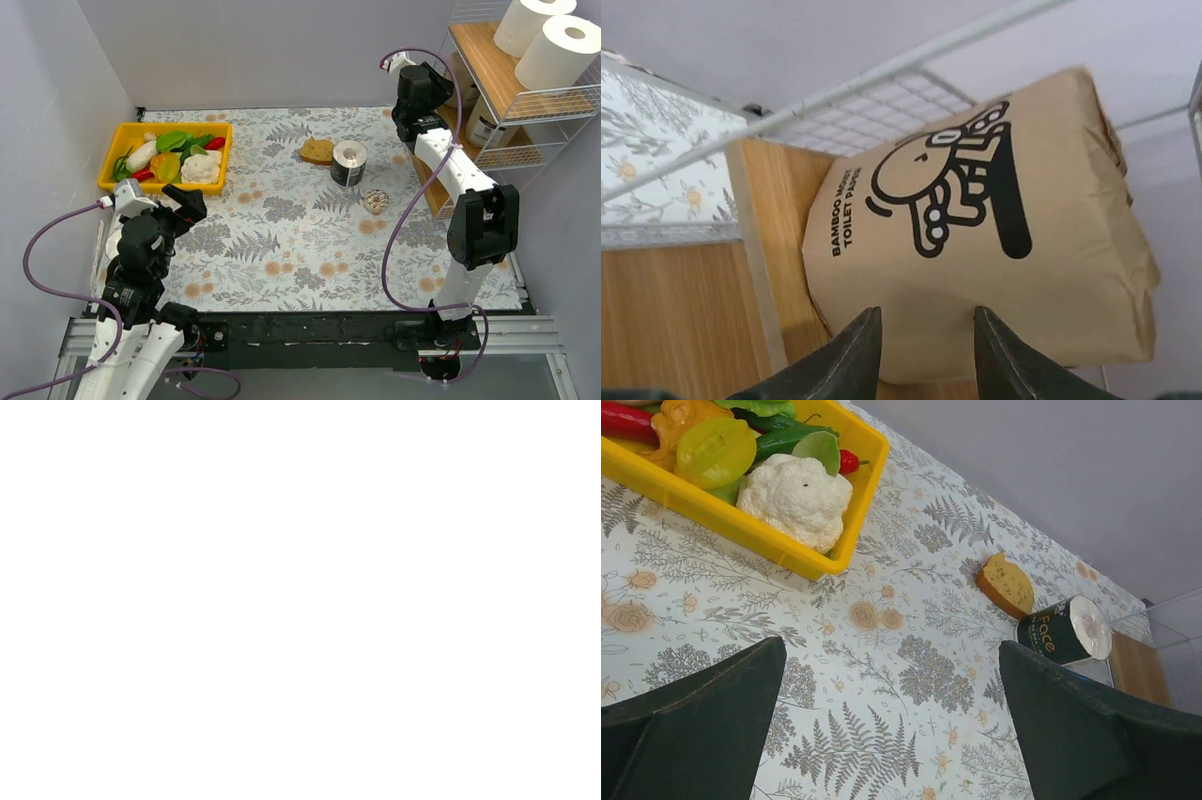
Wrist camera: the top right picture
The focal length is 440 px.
How big is the sideways gap from the hand to the brown-wrapped roll seen at x=986, y=233, and which way, in cm?
2.0 right
The brown-wrapped roll seen at x=986, y=233: still ahead of the fingertips after they advance 0.7 cm in the direction they face?
yes
